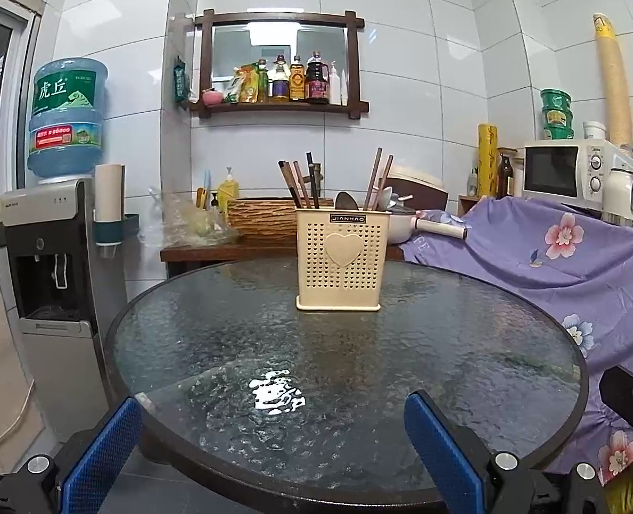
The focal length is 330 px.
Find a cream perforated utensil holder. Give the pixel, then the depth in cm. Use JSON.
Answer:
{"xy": [339, 259], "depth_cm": 49.0}

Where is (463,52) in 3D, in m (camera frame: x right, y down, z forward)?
(0.833, -1.135, 1.401)

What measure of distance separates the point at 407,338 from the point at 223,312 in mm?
278

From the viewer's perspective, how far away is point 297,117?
1.39 m

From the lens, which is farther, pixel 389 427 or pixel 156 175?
pixel 156 175

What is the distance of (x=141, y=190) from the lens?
980 millimetres

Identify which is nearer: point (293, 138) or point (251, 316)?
point (251, 316)

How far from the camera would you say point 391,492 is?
0.17 m

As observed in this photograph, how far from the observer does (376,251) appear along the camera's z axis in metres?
0.49

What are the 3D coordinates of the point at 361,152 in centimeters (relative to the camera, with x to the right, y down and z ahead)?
(21.7, -48.8, 146.0)

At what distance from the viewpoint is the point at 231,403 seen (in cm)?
26.9

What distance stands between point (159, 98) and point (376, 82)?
0.98m

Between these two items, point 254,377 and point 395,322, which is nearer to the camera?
point 254,377

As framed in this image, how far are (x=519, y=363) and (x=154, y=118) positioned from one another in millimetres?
1163

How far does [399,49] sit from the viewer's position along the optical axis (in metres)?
1.37

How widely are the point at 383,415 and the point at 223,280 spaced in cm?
48.2

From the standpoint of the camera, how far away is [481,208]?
1.31 m

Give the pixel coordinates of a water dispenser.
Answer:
(63,262)

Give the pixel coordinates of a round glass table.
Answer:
[461, 367]

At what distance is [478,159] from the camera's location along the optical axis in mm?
1399
